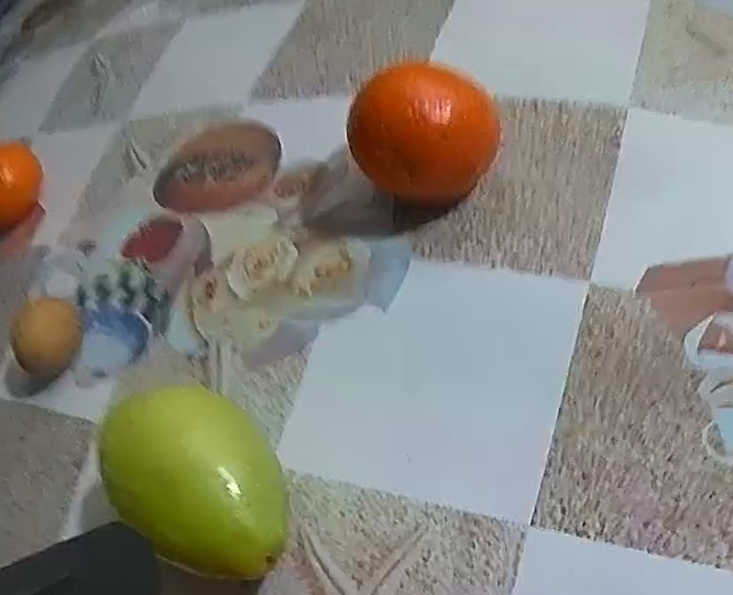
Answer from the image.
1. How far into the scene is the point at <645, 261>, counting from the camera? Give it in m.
roughly 0.156 metres
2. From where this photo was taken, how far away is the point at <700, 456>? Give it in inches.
roughly 5.1 inches
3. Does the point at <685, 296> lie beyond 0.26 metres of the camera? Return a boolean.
false
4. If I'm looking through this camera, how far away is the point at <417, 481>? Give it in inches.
roughly 5.9 inches
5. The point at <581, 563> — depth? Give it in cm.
roughly 12.6 centimetres
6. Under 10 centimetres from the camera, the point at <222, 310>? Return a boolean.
false
